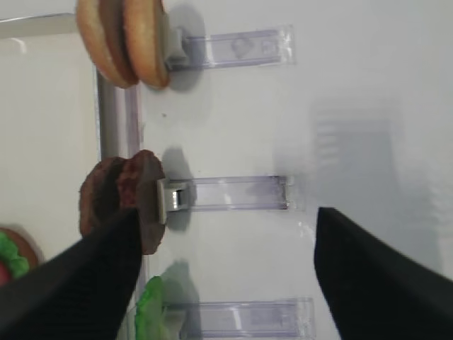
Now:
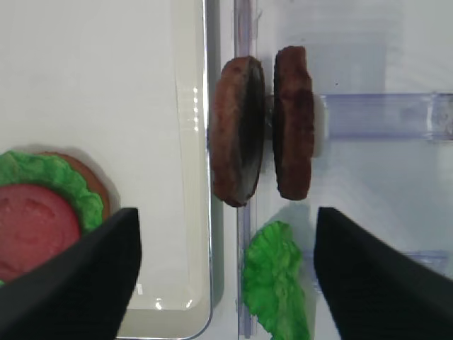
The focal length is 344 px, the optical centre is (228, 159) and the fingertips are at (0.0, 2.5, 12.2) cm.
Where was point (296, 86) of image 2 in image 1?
[125, 176]
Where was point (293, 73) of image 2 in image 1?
[127, 168]
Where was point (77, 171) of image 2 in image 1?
[12, 241]
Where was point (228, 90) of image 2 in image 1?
[89, 180]
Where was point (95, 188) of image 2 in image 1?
[25, 253]
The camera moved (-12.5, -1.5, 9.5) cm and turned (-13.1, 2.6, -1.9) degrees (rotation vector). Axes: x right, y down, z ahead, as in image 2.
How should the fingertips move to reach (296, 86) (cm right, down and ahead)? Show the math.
Match in image 1: (125, 176)
Lens distortion: small
Without the rotation = (125, 176) rotated by (13.1, -2.6, 1.9) degrees = (107, 92)
Shift in x = 107 - 296 = -189 px
Pixels from centre = 107 - 228 = -121 px
Depth = (focal length · move right - pixels from centre · move ahead) / shift = (344 · (-12.5) - (-121) · 9.5) / (-189) = (-4300 - (-1149.5)) / (-189) = -3150.5 / (-189) = 16.7 cm
Right of the camera = (x - centre x) · depth / focal length = (296 - 228) · 16.7 / 344 = 3.3 cm
Down from the camera = (y - centre y) · depth / focal length = (86 - 159) · 16.7 / 344 = -3.5 cm
From the fingertips = (right, down, depth) - fingertips = (3.3, -3.5, 16.7) - (0.0, 2.5, 12.2) = (3.3, -6.0, 4.5) cm
If I closed now, would that point be between the fingertips? no
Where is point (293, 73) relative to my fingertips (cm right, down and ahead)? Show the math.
Match in image 1: (127, 168)
Lens distortion: small
Without the rotation = (127, 168) rotated by (13.1, -2.6, 1.9) degrees = (108, 84)
Shift in x = 108 - 293 = -185 px
Pixels from centre = 108 - 228 = -120 px
Depth = (focal length · move right - pixels from centre · move ahead) / shift = (344 · (-12.5) - (-120) · 9.5) / (-185) = (-4300 - (-1140)) / (-185) = -3160 / (-185) = 17.1 cm
Right of the camera = (x - centre x) · depth / focal length = (293 - 228) · 17.1 / 344 = 3.2 cm
Down from the camera = (y - centre y) · depth / focal length = (73 - 159) · 17.1 / 344 = -4.3 cm
From the fingertips = (right, down, depth) - fingertips = (3.2, -4.3, 17.1) - (0.0, 2.5, 12.2) = (3.2, -6.8, 4.9) cm
If I closed now, would that point be between the fingertips? no
